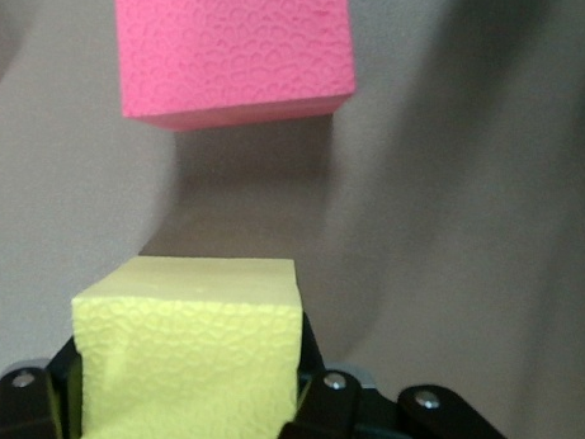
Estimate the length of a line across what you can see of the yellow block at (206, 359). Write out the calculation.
Actual span ~ 5.4 cm
Opposite edges: (83, 359), (297, 359)
Span in pixels = 297 - 83 = 214 px
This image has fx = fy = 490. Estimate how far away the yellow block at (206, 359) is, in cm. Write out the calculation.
Depth = focal length * actual span / span in pixels = 490 * 5.4 / 214 = 12.4 cm
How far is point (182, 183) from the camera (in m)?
0.187
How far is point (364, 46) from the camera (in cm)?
17.8
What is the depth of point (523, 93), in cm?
17.1
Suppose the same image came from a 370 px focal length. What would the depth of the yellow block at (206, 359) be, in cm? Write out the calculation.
Depth = focal length * actual span / span in pixels = 370 * 5.4 / 214 = 9.3 cm
